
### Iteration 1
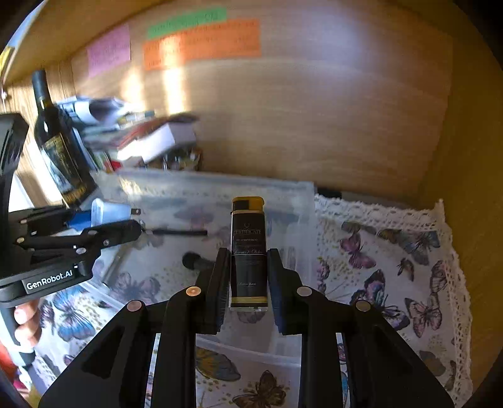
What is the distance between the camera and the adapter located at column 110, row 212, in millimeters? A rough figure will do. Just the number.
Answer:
144
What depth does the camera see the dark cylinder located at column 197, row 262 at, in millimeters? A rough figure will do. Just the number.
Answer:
181
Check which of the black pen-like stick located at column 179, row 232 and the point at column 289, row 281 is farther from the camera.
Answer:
black pen-like stick located at column 179, row 232
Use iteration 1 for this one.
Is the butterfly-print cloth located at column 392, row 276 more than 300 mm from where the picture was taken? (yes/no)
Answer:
No.
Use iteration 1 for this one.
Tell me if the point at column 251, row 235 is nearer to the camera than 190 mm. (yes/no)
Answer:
Yes.

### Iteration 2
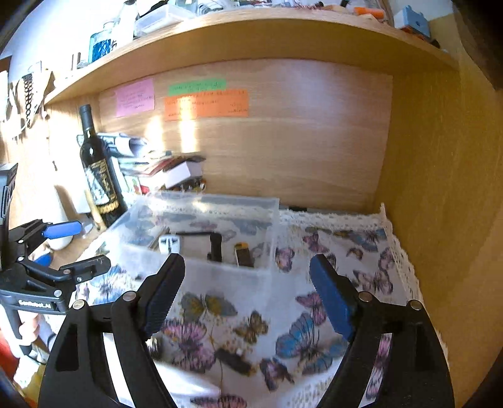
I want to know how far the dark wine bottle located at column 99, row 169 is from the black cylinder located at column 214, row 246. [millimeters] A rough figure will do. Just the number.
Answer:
288
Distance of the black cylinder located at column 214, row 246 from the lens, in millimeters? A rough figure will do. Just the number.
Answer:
293

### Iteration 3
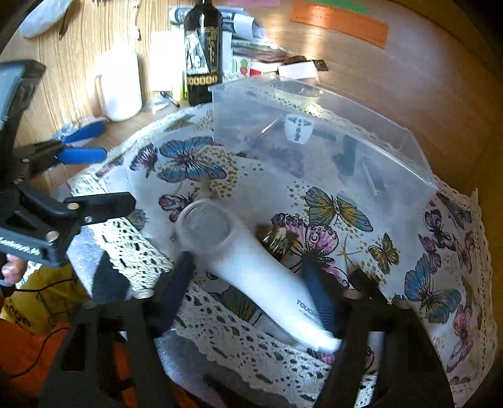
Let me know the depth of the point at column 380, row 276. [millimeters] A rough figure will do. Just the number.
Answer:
135
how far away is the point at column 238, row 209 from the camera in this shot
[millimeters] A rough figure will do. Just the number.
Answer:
171
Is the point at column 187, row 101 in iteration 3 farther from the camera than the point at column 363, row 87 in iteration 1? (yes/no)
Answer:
Yes.
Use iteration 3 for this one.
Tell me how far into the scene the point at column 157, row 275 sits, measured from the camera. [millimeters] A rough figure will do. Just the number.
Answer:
121

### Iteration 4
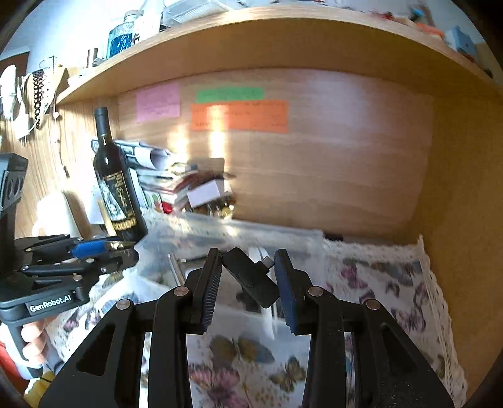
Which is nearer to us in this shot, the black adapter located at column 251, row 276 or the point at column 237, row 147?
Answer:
black adapter located at column 251, row 276
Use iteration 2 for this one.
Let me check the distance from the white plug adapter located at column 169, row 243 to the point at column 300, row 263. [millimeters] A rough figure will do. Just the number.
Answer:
209
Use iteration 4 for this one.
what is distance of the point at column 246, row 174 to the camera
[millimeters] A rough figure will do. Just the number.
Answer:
409

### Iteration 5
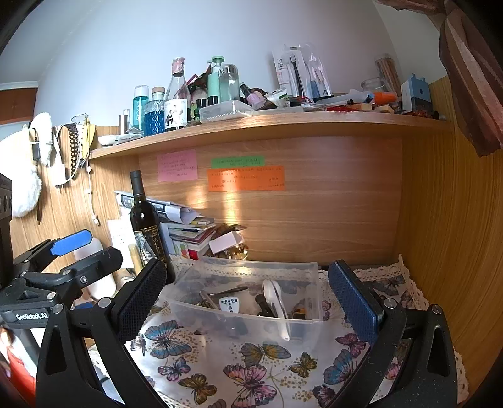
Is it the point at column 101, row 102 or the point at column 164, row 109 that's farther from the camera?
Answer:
point at column 101, row 102
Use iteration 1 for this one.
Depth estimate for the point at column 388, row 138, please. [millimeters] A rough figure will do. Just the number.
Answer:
229
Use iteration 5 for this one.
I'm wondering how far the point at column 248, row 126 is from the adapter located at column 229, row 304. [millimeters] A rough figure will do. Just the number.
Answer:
294
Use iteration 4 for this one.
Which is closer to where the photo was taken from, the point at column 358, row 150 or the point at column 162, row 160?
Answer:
point at column 358, row 150
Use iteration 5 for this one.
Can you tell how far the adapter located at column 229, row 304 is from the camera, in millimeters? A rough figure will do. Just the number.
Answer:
315
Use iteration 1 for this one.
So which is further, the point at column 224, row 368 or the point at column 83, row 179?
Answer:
point at column 83, row 179
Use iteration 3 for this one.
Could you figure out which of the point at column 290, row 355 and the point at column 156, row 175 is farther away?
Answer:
point at column 156, row 175
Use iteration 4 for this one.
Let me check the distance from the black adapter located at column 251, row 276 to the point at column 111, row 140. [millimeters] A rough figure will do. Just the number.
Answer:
349
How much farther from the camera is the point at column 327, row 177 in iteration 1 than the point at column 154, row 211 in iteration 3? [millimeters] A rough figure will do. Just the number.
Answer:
149
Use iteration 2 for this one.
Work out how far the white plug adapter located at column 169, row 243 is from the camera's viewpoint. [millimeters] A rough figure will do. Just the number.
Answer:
278
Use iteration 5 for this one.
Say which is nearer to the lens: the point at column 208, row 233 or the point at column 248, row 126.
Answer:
point at column 248, row 126
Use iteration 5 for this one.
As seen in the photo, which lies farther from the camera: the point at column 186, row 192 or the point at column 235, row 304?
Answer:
point at column 186, row 192
